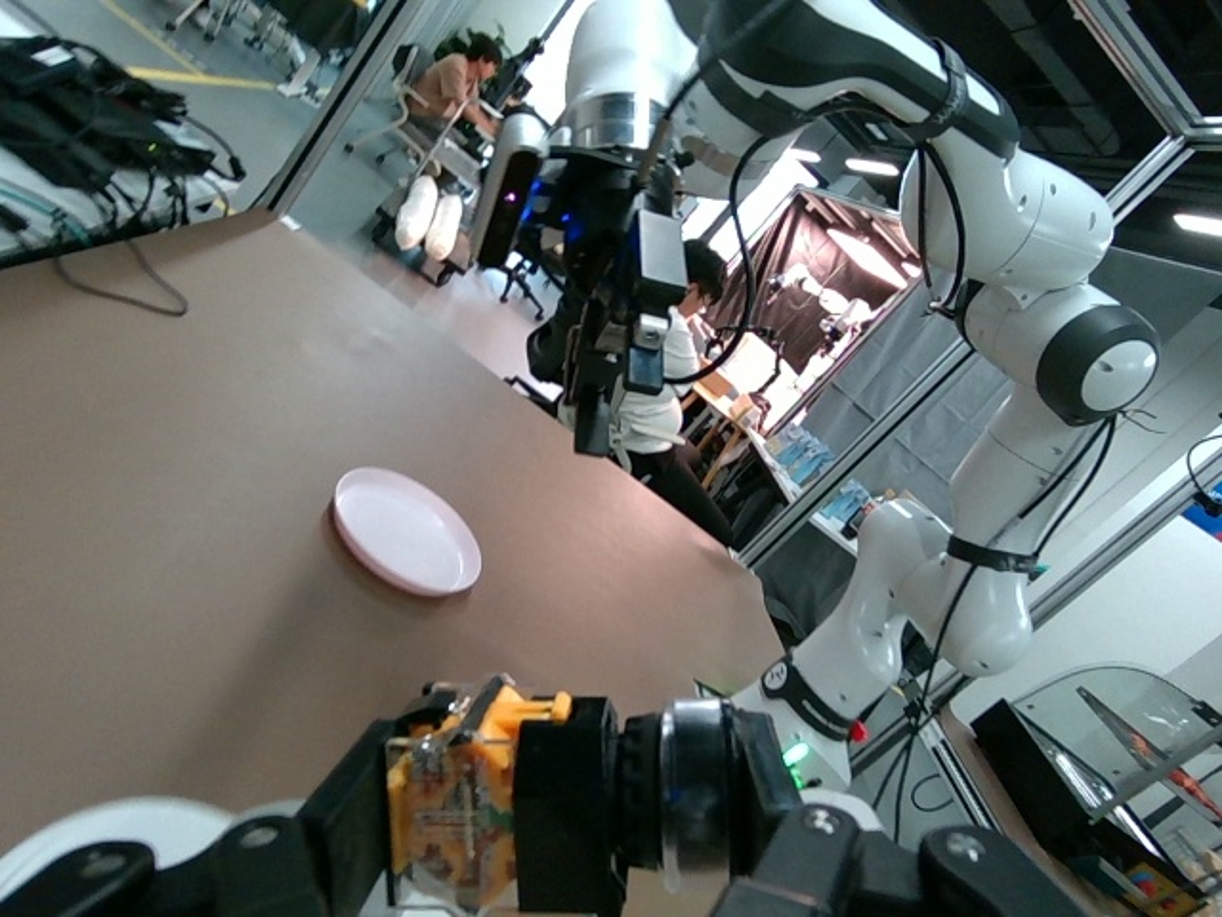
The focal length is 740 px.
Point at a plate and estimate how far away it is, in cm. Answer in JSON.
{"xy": [405, 533], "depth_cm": 84.0}
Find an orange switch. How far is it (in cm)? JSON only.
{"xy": [461, 791], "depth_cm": 13.6}
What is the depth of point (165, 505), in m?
0.635
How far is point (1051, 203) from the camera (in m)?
0.618
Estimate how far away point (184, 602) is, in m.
0.574
